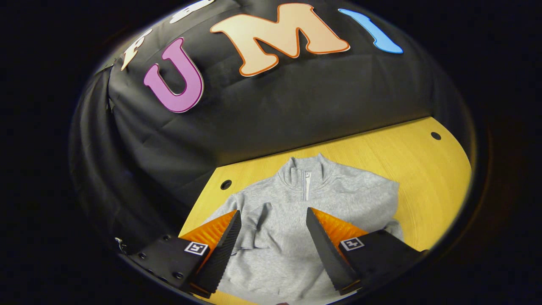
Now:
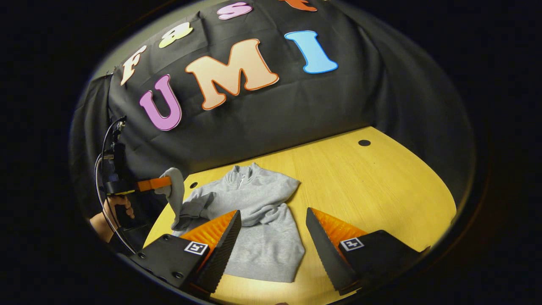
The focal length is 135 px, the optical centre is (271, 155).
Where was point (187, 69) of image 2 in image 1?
[212, 29]
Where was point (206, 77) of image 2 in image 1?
[244, 34]
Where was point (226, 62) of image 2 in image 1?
[274, 20]
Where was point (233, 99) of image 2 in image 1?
[288, 64]
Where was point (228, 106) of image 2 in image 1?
[279, 72]
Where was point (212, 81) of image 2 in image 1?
[255, 39]
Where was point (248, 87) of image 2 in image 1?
[311, 49]
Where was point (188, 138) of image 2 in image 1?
[216, 119]
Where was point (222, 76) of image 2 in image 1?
[270, 34]
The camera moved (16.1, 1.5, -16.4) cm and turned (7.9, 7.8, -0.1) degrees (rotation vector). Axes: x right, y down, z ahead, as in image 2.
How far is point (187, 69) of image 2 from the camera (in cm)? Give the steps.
Match in image 1: (212, 29)
Lens distortion: too large to triangulate
Depth by eye: about 38.5 cm
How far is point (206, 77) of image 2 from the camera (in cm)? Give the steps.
Match in image 1: (244, 34)
Lens distortion: too large to triangulate
Depth by eye: about 42.2 cm
